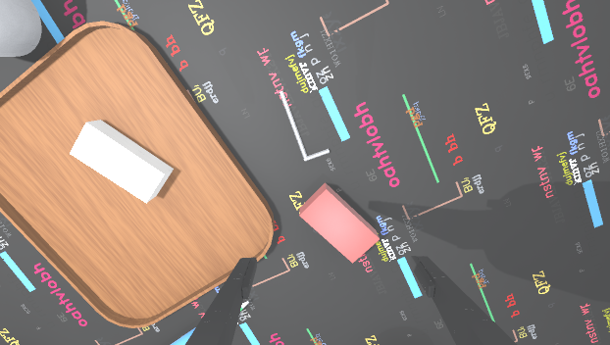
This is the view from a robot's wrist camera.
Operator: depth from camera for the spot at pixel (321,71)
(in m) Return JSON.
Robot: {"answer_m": 0.245}
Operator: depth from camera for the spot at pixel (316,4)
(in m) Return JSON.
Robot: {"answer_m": 0.234}
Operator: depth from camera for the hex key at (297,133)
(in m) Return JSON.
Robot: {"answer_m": 0.253}
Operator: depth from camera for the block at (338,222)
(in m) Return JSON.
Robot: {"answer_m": 0.254}
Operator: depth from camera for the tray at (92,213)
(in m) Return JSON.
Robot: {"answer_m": 0.270}
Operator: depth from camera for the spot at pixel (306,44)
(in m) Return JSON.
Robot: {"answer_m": 0.241}
